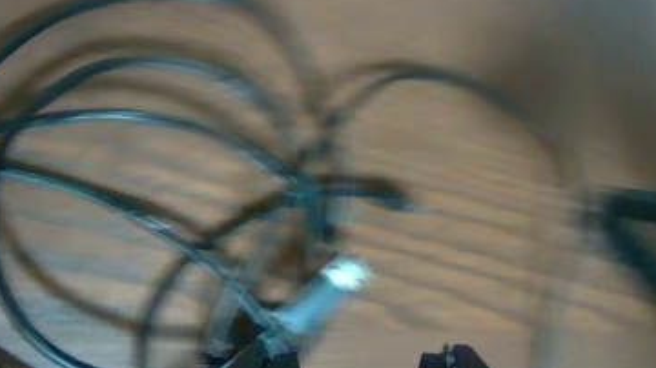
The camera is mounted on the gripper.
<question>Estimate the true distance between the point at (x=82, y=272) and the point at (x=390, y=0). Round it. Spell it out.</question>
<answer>Nineteen centimetres</answer>
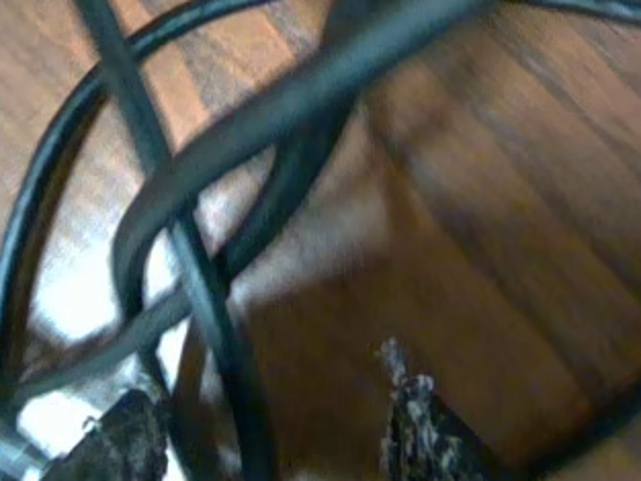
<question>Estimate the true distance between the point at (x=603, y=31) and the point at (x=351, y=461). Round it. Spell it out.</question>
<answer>Eight centimetres</answer>
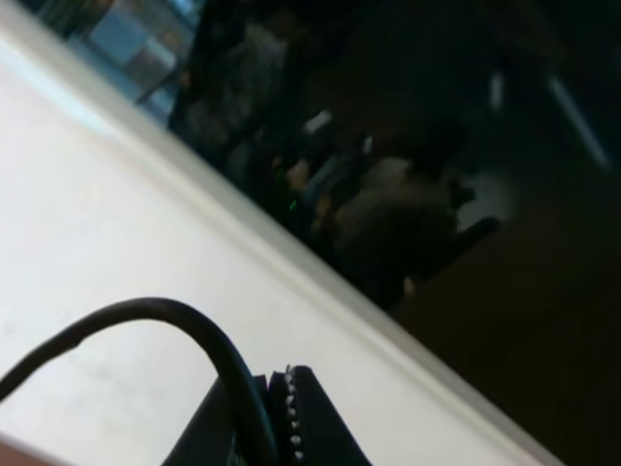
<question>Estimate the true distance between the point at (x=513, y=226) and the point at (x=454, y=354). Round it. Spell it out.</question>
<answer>Forty-three centimetres</answer>
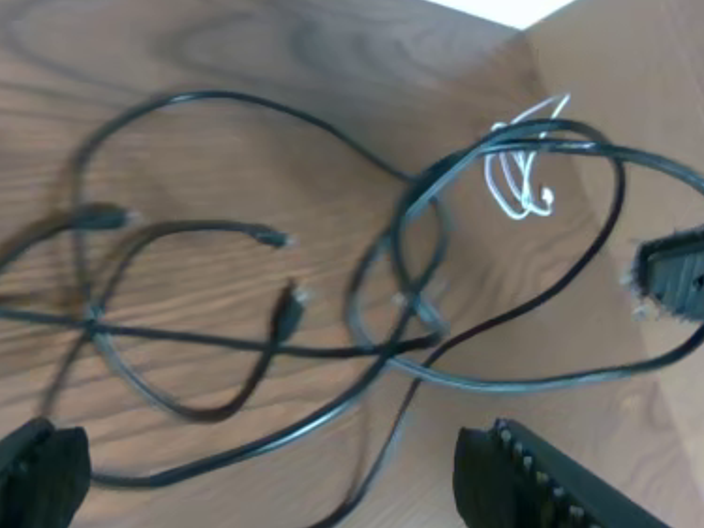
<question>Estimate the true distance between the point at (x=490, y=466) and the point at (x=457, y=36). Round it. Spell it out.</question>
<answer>Seventy-one centimetres</answer>
